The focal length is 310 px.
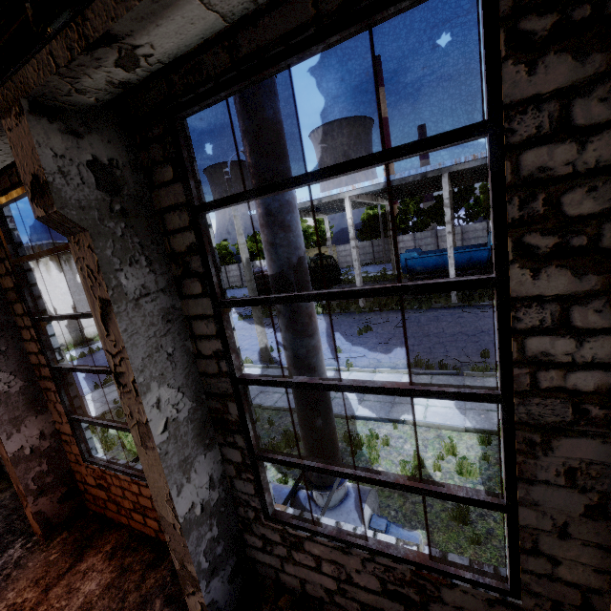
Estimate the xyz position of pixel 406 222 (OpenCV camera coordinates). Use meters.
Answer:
(14.98, -12.28, 45.44)

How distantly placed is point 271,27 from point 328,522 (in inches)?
210

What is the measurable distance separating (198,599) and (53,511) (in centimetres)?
450

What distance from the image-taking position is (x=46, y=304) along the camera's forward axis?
81.3 ft

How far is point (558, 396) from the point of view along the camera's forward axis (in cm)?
226

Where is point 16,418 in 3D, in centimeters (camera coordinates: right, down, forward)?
(-552, 216, 584)

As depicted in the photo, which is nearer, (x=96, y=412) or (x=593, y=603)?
(x=593, y=603)

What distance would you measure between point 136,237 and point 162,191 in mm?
598

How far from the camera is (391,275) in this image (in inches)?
1259

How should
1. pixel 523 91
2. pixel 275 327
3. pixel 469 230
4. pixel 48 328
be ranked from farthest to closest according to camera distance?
pixel 469 230 > pixel 275 327 > pixel 48 328 > pixel 523 91

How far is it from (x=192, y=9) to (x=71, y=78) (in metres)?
1.20

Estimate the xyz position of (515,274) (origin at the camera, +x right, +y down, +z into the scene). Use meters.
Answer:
(1.50, -0.22, 2.18)

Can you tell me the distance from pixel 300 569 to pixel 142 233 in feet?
15.5

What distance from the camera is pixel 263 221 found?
4.09 meters

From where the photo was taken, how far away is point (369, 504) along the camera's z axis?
505 centimetres

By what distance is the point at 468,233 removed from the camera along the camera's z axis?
134ft

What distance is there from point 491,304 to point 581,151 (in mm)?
17884

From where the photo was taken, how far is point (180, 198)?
3.33 metres

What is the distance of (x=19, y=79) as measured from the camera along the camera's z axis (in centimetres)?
246

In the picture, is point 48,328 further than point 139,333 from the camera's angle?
Yes

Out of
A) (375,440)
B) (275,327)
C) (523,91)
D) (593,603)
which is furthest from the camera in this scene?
(275,327)

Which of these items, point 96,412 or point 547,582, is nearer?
point 547,582

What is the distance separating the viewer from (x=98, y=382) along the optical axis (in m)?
16.3
